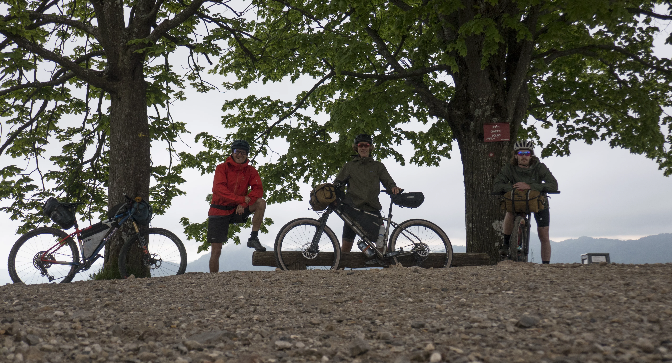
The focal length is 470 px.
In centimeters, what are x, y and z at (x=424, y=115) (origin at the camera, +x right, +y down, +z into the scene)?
(266, -199, 1401)

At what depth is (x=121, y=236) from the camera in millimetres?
8484

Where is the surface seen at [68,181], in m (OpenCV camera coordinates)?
(-7.22, 0.01, 12.62)

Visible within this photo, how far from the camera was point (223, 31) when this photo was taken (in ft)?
36.2

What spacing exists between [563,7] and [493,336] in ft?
23.0

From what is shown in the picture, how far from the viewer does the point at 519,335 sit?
11.9 feet

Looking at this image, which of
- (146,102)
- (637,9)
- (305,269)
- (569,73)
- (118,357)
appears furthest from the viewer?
(569,73)

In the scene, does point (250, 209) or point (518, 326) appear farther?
point (250, 209)

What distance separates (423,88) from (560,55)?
3.16 metres

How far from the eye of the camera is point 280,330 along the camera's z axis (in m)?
4.12

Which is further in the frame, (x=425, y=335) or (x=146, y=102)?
(x=146, y=102)

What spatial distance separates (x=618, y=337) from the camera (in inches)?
137

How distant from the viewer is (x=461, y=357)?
3152mm

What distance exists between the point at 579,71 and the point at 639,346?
1236 cm

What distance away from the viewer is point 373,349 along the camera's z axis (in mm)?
3480

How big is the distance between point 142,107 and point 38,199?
567cm

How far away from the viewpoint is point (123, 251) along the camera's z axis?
784cm

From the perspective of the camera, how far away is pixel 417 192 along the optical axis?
7.59 metres

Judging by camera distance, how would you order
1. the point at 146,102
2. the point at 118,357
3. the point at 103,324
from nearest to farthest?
the point at 118,357, the point at 103,324, the point at 146,102

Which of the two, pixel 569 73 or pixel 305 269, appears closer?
pixel 305 269

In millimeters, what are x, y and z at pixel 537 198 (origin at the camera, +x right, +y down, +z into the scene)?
(3157, 267, 7320)

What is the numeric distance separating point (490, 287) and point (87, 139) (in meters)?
11.8

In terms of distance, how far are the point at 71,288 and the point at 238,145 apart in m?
3.17
